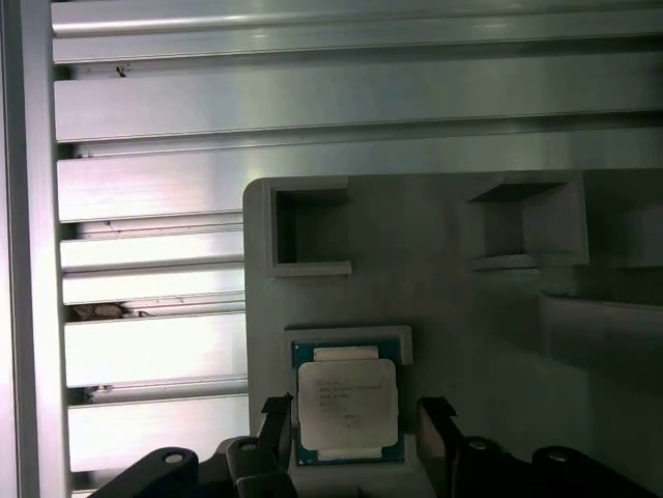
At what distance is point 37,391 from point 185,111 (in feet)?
0.501

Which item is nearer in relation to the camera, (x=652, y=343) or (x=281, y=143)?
(x=652, y=343)

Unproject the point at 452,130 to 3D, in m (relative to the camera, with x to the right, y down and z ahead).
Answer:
(0.061, -0.063, 0.206)

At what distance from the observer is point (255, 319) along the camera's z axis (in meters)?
0.192

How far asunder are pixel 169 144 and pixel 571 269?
0.677 ft

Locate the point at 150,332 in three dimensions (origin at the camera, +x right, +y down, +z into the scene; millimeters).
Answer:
(-87, 38, 197)

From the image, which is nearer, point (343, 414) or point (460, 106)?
point (343, 414)

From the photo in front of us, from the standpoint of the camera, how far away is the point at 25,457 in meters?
0.193

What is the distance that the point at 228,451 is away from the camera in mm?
106

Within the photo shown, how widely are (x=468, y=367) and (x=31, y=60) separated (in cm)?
26.1

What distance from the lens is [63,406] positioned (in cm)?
19.4

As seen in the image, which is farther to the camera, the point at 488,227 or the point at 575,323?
the point at 488,227

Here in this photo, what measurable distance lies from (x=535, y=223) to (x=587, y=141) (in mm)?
61

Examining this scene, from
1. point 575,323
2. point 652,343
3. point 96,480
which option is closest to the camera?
point 652,343

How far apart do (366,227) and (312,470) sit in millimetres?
115

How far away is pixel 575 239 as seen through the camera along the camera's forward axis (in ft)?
0.526

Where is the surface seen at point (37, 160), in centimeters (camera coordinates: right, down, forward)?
(-14.4, -4.6, 19.9)

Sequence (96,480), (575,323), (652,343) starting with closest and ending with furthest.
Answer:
(652,343) < (575,323) < (96,480)

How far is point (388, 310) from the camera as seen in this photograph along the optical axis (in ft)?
0.638

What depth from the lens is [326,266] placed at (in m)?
0.158

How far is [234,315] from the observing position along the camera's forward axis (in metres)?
0.198

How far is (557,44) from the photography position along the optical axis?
209mm

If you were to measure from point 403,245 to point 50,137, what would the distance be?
18.1 centimetres
